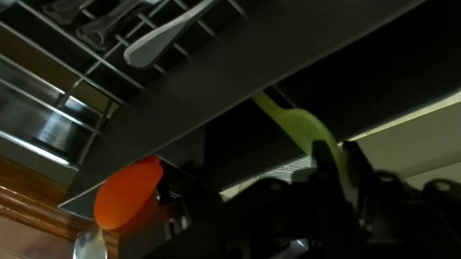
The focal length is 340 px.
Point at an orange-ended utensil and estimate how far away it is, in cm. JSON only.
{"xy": [126, 190], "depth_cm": 18.4}
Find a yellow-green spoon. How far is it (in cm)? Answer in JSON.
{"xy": [301, 125], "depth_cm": 17.4}
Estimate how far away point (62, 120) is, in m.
0.295
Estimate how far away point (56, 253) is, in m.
0.328
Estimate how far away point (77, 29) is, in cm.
26.4
